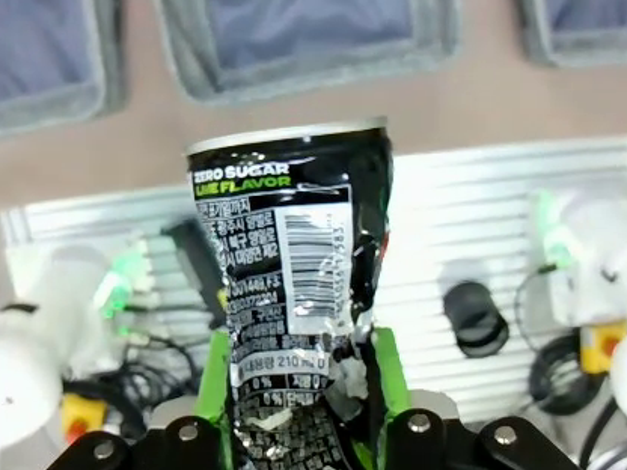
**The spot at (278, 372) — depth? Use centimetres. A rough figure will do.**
13 centimetres

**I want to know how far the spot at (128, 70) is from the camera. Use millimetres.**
580 millimetres

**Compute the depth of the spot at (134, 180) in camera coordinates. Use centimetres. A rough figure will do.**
63 centimetres

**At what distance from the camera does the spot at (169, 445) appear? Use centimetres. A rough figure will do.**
10 centimetres

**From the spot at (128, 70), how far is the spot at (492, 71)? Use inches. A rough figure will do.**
16 inches

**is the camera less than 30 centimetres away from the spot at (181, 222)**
No

